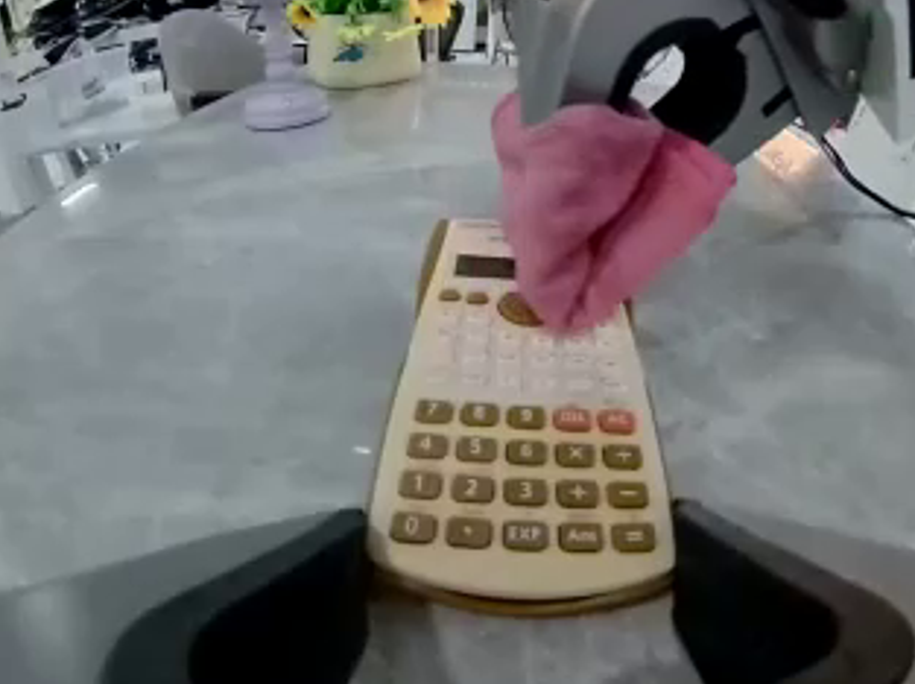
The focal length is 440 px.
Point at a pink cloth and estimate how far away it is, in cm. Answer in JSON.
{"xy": [609, 191], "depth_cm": 12.4}
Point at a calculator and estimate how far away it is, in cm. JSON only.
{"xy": [518, 489], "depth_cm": 9.8}
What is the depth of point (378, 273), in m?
0.187
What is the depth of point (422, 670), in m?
0.079
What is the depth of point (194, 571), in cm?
9.5
